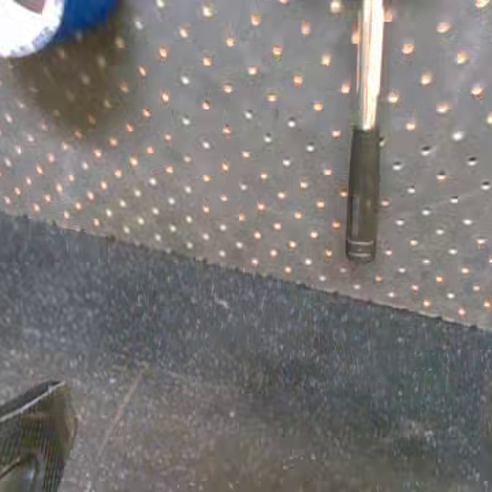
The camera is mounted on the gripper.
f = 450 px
**gripper to the tape roll move?? left right up down fwd back
Give it in m.**
left 0.140 m / up 0.067 m / forward 0.170 m

**Along the approach axis only, how far from the fingertips to the pegboard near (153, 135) in m?**
0.212 m

**Determine the lateral and vertical displacement of the end effector required to align it with the pegboard in the gripper frame. Give it in m.**
left 0.085 m / up 0.003 m

